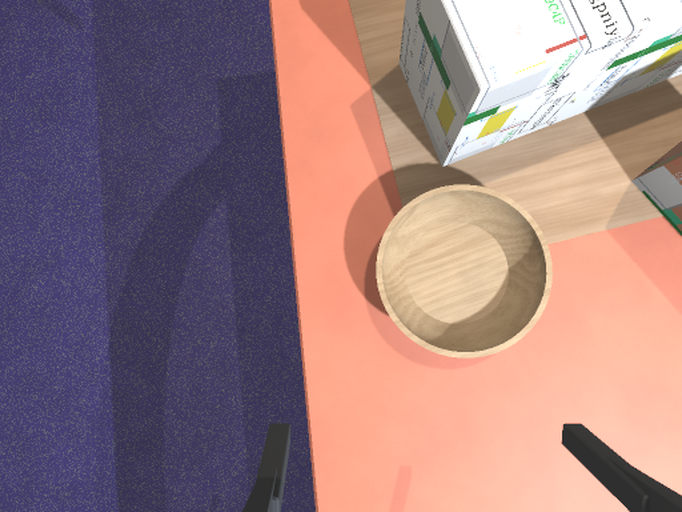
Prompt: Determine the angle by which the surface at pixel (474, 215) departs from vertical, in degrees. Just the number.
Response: 42

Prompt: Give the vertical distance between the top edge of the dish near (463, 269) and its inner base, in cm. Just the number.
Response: 2.3

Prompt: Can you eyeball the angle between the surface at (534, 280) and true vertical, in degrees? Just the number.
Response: 30

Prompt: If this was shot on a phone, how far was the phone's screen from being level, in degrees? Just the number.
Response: 7

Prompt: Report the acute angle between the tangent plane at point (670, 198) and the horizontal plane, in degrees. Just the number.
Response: 90

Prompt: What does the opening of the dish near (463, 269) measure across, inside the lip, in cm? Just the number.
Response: 9.6

